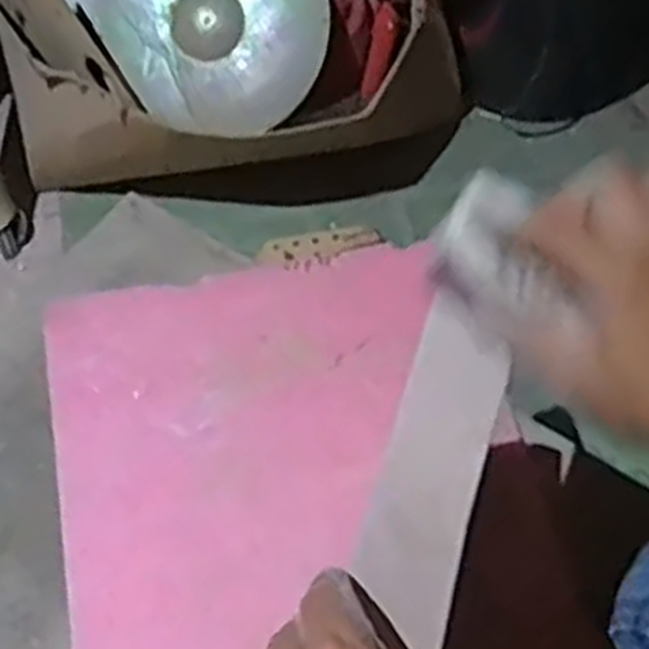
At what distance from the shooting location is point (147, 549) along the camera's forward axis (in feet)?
2.219

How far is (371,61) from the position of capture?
4.207ft

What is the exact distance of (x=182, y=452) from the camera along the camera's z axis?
0.713m

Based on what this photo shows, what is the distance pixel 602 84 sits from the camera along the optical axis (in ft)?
4.646

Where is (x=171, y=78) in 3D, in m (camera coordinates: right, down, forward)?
(-0.189, -0.304, 1.215)

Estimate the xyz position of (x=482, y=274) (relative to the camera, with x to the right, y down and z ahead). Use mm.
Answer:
(70, -22, 442)

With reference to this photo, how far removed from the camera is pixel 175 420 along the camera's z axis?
28.61 inches

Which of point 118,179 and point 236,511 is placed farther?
point 118,179

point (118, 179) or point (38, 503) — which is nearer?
point (38, 503)

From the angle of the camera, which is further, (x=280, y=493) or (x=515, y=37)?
(x=515, y=37)

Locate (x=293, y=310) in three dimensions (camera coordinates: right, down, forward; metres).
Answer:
(-0.024, -0.011, 0.778)

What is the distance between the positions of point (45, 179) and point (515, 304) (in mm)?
1036

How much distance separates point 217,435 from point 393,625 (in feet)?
1.176

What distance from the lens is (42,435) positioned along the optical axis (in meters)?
0.721

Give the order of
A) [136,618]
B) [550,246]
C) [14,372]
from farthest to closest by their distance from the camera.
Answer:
[14,372] → [136,618] → [550,246]

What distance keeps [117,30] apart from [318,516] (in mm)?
757

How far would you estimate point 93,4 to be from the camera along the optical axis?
121.8 cm

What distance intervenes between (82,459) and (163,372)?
90mm

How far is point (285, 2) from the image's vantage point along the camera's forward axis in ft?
3.908

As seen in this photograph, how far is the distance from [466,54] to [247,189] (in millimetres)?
360

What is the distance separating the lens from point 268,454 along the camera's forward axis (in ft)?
2.370

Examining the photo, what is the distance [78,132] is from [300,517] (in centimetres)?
72.8

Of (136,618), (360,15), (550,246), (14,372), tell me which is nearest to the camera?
(550,246)
